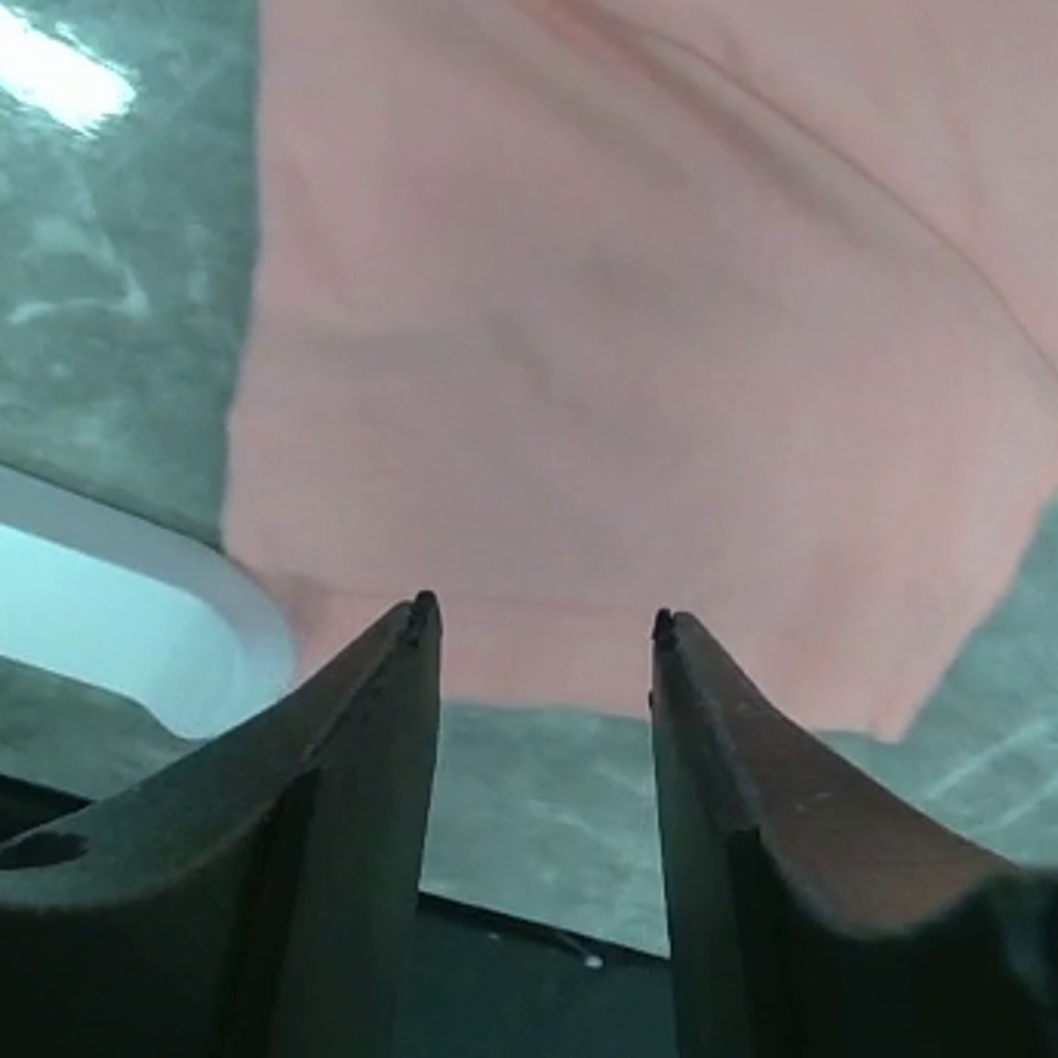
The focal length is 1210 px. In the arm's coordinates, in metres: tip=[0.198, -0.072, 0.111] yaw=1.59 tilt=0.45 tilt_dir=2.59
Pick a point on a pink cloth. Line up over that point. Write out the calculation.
Pink cloth: pixel (798, 149)
Where the gripper would land: (433, 327)
Offset right in the image ≈ 0.074 m
Offset up in the image ≈ 0.032 m
Image right, in the arm's axes = (cos(yaw), sin(yaw)) = (cos(1.59), sin(1.59)) = (-0.019, 1.000)
Image up, in the arm's axes = (-sin(yaw), cos(yaw)) = (-1.000, -0.019)
Move = offset right · image right + offset up · image up = 0.074 · (-0.019, 1.000) + 0.032 · (-1.000, -0.019) = (-0.033, 0.073) m
New position = tip + move = (0.198, -0.072) + (-0.033, 0.073) = (0.165, 0.001) m
Length of the move = √((-0.033)² + 0.073²) = 0.080 m
Lined up to begin with (within 0.02 m)? 0.080 ≥ 0.02, so no
